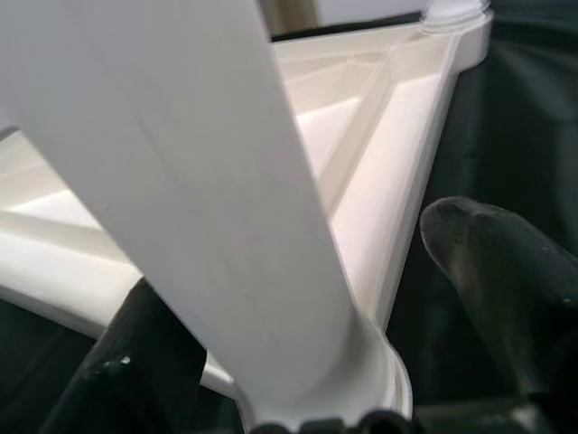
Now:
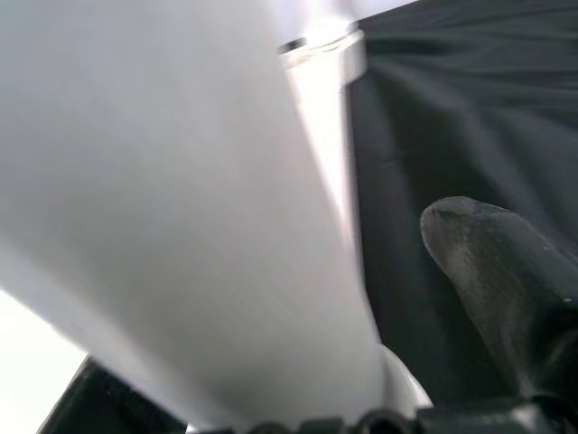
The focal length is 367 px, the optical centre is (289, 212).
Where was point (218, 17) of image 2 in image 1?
out of view
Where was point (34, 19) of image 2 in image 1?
out of view
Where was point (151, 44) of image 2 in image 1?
out of view
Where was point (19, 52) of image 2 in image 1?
out of view
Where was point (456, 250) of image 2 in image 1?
on the gripper
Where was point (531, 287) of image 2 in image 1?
on the gripper
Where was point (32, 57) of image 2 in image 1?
out of view
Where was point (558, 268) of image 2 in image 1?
on the gripper
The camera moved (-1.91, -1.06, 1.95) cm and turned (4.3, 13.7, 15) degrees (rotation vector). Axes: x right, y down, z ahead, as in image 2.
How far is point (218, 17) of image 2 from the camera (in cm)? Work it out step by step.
Same point in image 1: out of view, so can't triangulate
Depth by eye ≈ 6.5 cm
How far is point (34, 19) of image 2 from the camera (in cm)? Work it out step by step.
Same point in image 1: out of view, so can't triangulate
Depth by eye ≈ 4.2 cm
